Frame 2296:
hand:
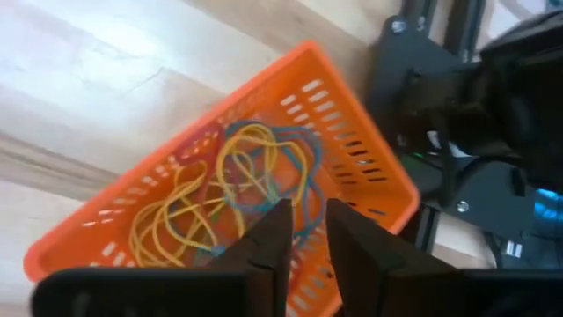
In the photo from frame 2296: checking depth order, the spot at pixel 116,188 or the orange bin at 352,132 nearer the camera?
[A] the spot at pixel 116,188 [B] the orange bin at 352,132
[A] the spot at pixel 116,188
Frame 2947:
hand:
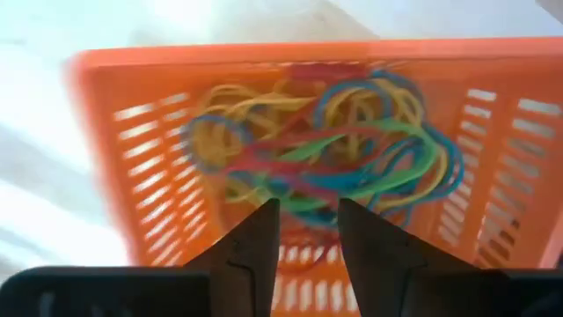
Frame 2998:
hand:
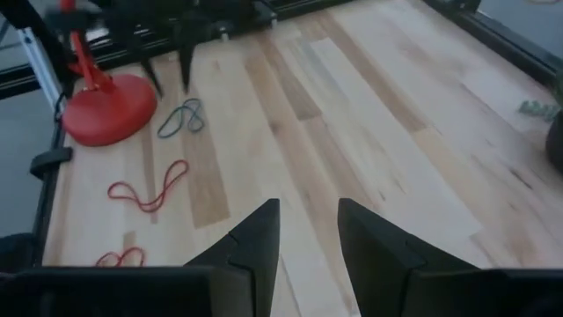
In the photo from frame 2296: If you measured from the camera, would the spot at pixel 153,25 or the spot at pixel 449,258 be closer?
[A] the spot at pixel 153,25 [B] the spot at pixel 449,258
[A] the spot at pixel 153,25
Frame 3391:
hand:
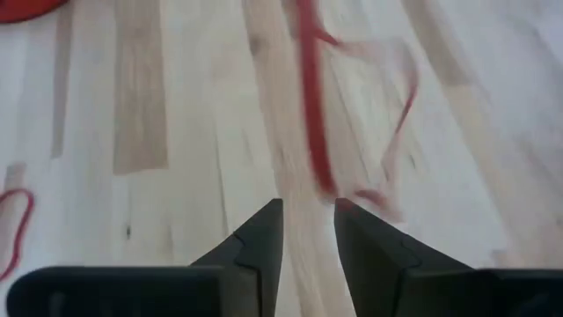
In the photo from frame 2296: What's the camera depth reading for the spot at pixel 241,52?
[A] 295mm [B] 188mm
[B] 188mm
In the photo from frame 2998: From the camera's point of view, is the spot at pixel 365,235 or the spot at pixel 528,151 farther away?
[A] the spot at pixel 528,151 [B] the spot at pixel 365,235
[A] the spot at pixel 528,151
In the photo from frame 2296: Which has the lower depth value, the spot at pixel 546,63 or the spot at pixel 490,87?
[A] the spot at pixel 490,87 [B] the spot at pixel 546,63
[B] the spot at pixel 546,63
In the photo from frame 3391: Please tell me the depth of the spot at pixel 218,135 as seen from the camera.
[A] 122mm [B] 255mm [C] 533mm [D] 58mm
[B] 255mm
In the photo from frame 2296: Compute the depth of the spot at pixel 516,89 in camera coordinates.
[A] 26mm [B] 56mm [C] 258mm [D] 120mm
[D] 120mm
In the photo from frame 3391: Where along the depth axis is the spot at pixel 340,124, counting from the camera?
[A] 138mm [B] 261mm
[B] 261mm
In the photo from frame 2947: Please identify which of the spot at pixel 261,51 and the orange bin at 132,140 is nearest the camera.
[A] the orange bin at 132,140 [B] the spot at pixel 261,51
[B] the spot at pixel 261,51
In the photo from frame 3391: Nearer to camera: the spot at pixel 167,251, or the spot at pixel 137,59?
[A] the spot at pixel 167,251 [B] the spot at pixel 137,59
[A] the spot at pixel 167,251
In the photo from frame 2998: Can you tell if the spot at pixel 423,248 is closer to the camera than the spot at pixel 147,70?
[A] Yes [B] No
[A] Yes
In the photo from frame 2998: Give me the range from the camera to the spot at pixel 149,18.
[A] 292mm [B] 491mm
[A] 292mm
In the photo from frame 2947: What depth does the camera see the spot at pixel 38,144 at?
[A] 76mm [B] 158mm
[B] 158mm
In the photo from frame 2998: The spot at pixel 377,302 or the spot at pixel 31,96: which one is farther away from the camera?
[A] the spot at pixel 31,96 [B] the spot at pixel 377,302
[A] the spot at pixel 31,96
